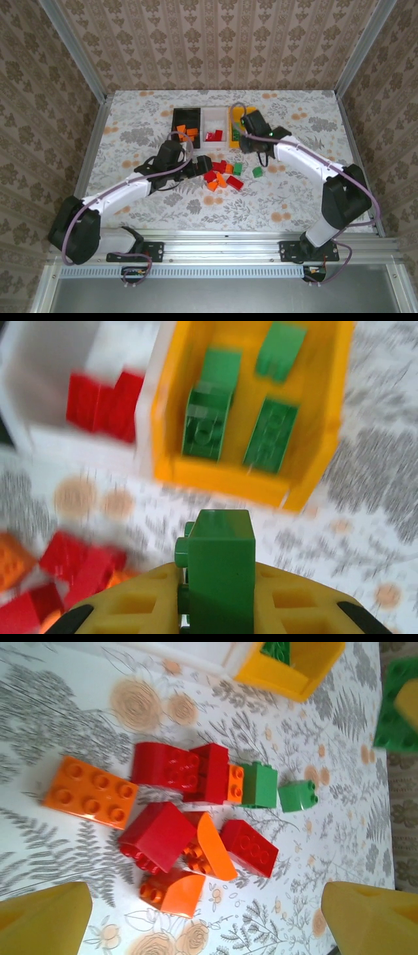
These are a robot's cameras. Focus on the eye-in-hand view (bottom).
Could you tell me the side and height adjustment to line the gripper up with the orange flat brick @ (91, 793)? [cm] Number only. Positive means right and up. [-7.4, +0.8]
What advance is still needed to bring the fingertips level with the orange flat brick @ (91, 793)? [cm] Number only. 6.9
